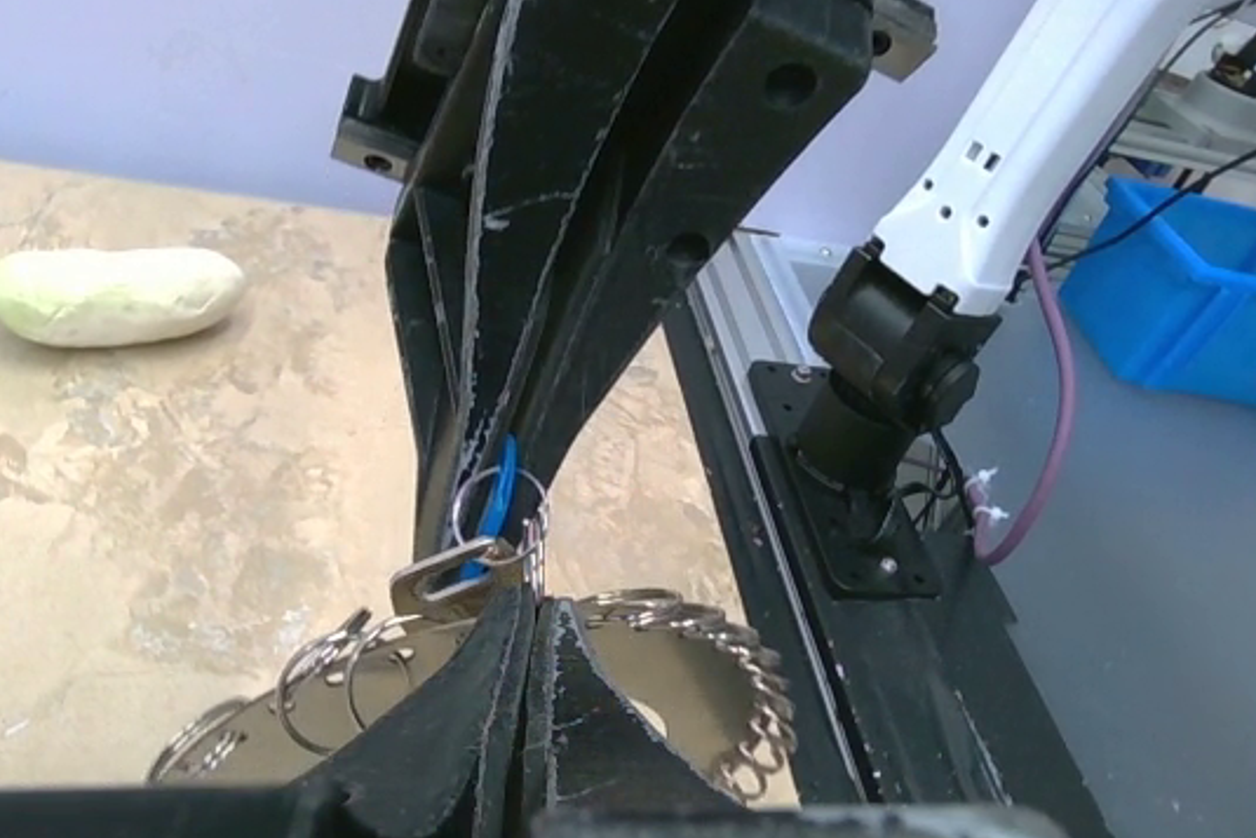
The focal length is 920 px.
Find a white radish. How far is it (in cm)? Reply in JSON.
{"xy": [80, 296], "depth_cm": 47.2}
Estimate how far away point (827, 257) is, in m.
0.788
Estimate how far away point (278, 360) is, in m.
0.537
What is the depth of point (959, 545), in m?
0.551
